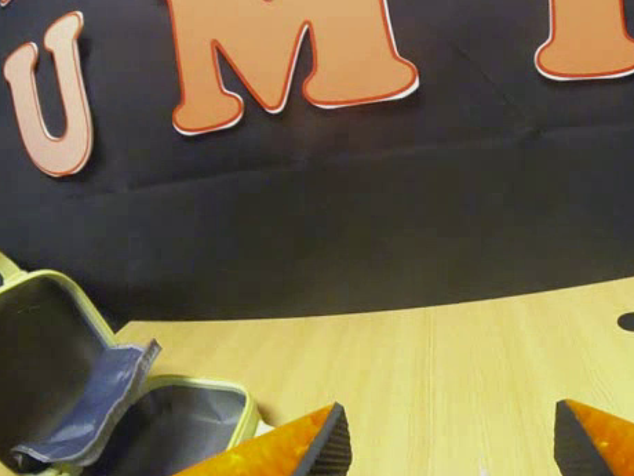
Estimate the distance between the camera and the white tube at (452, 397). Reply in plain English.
I can't see the white tube here.

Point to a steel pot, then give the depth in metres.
I can't spot any steel pot.

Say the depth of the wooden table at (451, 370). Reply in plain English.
It's about 0.533 metres away.

